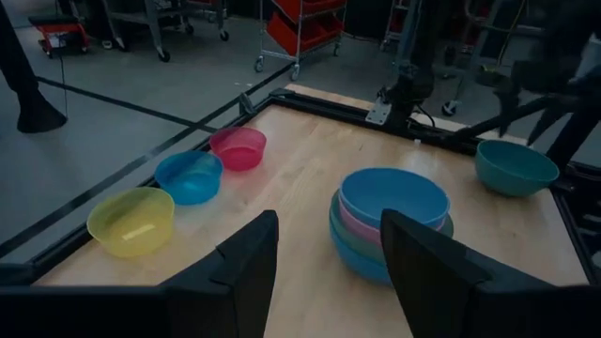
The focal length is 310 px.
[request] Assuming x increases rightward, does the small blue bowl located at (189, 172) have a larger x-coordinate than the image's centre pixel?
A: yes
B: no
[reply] B
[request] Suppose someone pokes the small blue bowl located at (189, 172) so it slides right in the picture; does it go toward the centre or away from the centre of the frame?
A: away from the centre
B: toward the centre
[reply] B
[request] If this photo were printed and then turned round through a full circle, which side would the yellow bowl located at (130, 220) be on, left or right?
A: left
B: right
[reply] A
